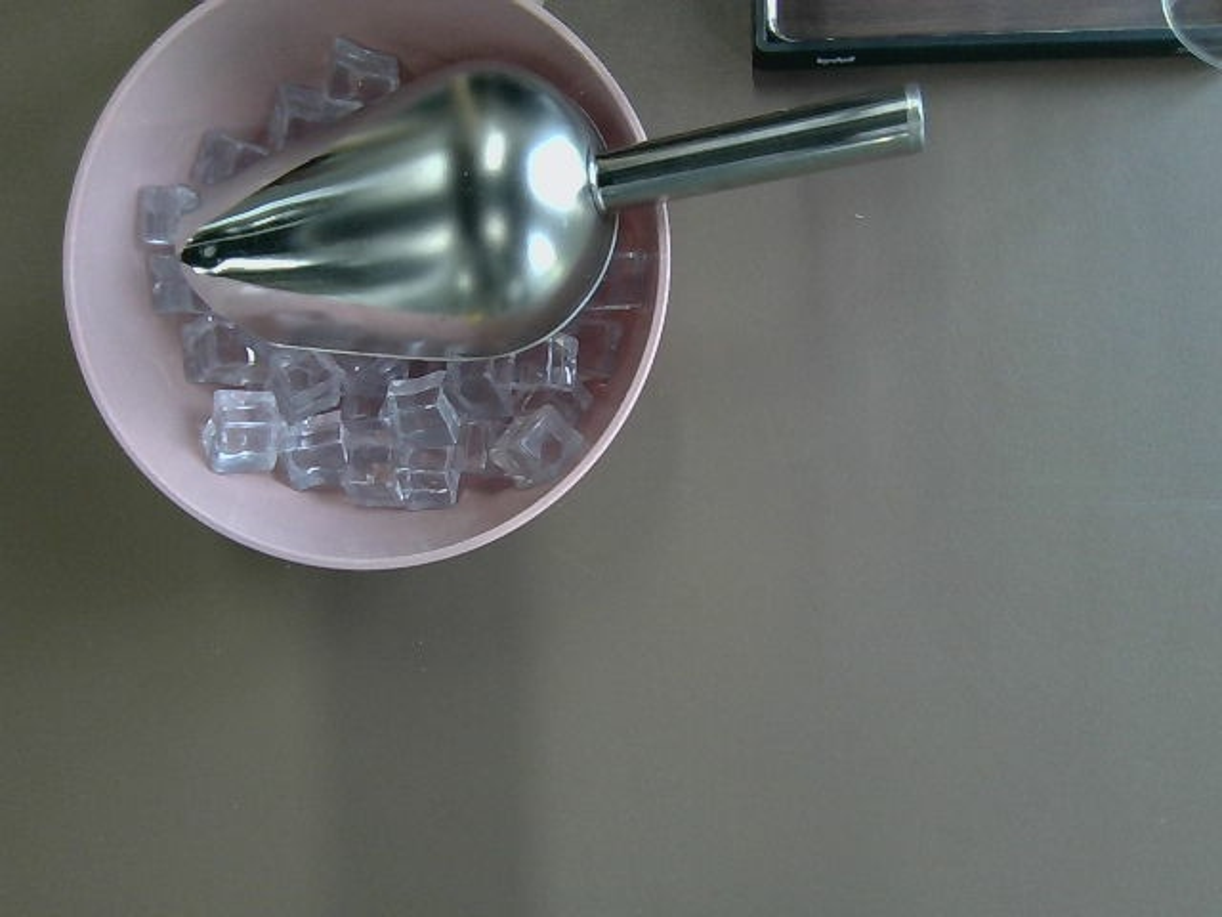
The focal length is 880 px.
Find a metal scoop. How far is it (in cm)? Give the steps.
Pixel: (440, 228)
Edges: (493, 65), (600, 278)
Apparent size = sqrt((600 - 493)^2 + (278 - 65)^2) = 238 px
Physical size ≈ 7.3 cm
Distance from the camera = focal length * physical size / apparent size = 880 * 7.3 / 238 = 27.0 cm
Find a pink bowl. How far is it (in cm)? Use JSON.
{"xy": [210, 75], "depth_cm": 30.9}
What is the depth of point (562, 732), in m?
0.382
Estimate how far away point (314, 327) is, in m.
0.303
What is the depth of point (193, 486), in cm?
29.8
